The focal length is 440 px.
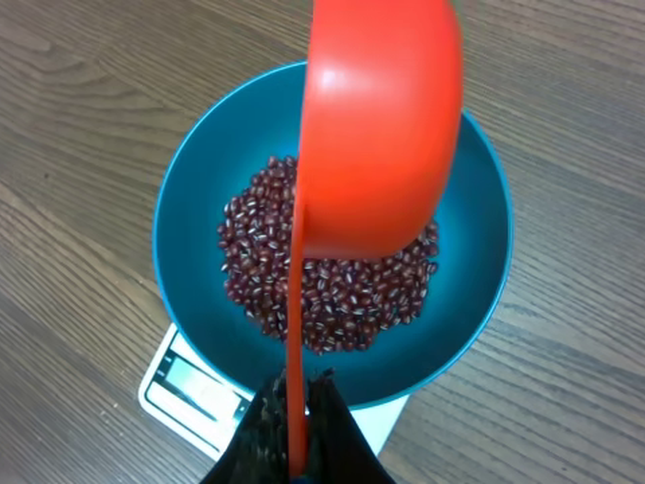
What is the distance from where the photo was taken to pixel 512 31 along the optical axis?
1.046 ft

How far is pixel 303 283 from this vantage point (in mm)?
246

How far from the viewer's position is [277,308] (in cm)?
24.4

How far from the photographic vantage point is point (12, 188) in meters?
0.348

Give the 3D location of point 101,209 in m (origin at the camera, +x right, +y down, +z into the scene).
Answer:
(-0.172, -0.026, 0.333)

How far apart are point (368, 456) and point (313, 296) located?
0.184 metres

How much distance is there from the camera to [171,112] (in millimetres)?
343

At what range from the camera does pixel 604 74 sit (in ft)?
0.996

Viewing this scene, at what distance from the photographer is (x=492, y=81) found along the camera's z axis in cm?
31.3

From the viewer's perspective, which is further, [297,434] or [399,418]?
[399,418]

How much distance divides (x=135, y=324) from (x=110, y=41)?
243mm

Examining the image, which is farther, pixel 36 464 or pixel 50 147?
pixel 50 147

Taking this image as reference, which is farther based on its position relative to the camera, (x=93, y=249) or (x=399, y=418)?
(x=93, y=249)

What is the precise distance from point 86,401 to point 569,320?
12.96 inches

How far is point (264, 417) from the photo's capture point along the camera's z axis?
0.072 meters

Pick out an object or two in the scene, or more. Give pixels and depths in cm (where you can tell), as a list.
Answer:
- blue bowl [186,230]: 23.1 cm
- orange scoop [380,121]

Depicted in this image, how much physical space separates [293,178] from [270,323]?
8.6cm

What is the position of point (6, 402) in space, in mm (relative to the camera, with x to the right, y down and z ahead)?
(-233, 118, 312)
